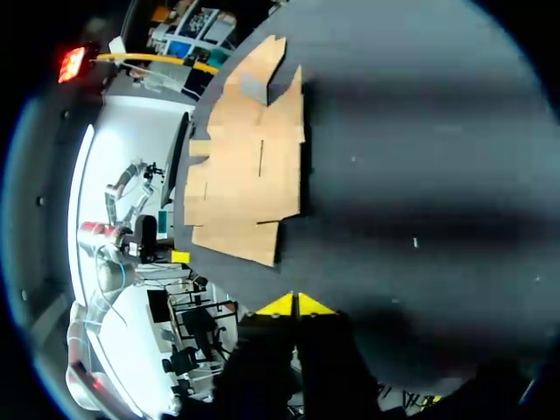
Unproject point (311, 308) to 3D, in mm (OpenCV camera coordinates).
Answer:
(9, 43, 86)

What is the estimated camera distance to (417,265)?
8.0 cm

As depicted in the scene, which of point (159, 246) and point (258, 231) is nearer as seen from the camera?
point (258, 231)

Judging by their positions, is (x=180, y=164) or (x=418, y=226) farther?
(x=180, y=164)

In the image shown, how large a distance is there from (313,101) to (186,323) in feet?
9.32

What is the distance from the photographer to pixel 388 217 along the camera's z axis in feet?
0.31

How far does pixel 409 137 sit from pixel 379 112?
0.03 metres

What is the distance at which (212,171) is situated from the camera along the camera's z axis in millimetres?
305

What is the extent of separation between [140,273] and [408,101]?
204.1cm

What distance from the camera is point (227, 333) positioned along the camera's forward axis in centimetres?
210.1

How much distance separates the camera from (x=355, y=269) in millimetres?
108

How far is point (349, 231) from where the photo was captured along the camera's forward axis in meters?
0.11

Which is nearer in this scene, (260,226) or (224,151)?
(260,226)

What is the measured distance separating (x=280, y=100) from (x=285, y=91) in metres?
0.01

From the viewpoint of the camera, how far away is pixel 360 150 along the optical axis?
0.11 metres

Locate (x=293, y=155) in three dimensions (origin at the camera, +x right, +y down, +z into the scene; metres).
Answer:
(0.001, -0.059, 0.148)

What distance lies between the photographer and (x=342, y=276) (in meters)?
0.12
